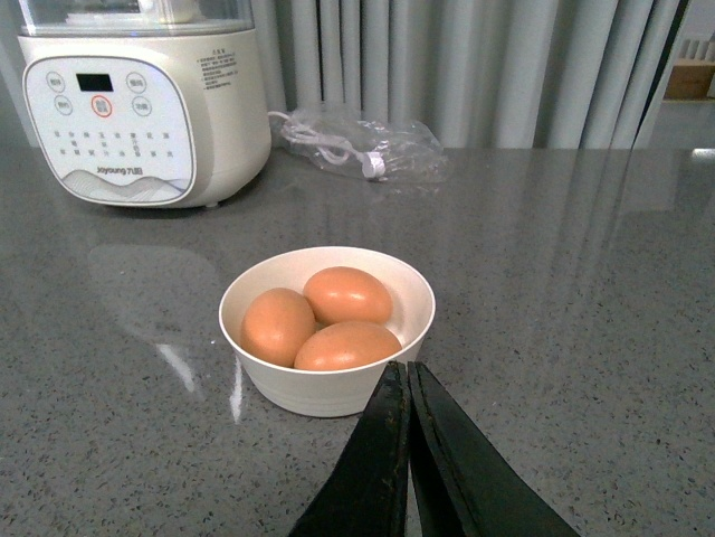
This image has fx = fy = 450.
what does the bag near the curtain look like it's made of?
It looks like thin clear plastic.

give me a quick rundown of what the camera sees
A white bowl holding three brown eggs sits on a speckled dark grey countertop, with dark pointed gripper fingers coming in from the bottom edge. Behind it on the left is a white Joyoung kitchen appliance with a button panel, next to a clear plastic bag with a white cable in it. A pale grey curtain hangs along the back.

From the camera's point of view, is the surface at (213, 200) or the round white bowl @ (325, 386) farther away?
surface at (213, 200)

Tell me the distance between the surface at (189, 171) and the round white bowl @ (325, 386). [centimeters]
28.9

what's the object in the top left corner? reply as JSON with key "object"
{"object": "white kitchen appliance with a button panel"}

